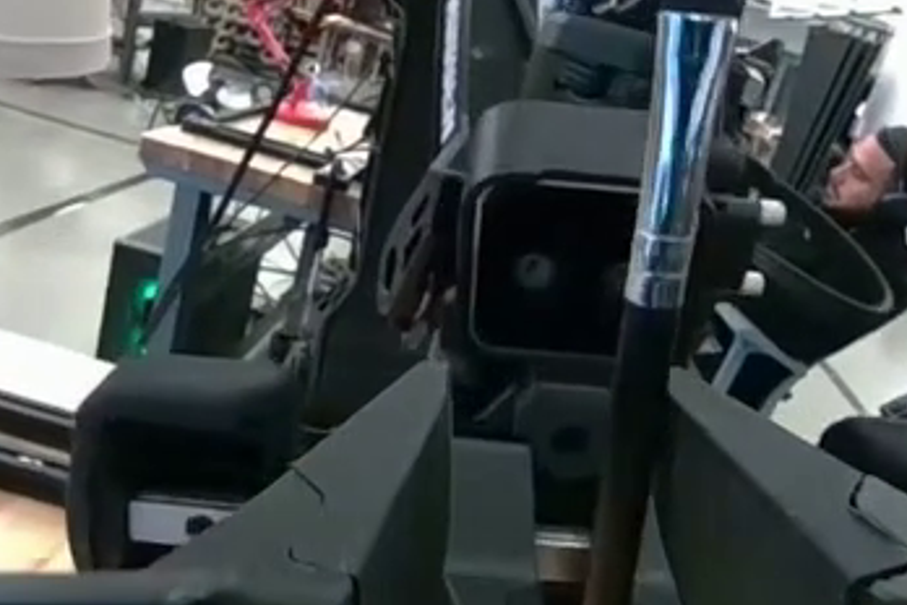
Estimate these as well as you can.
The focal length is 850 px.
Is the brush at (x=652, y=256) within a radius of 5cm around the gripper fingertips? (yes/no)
yes
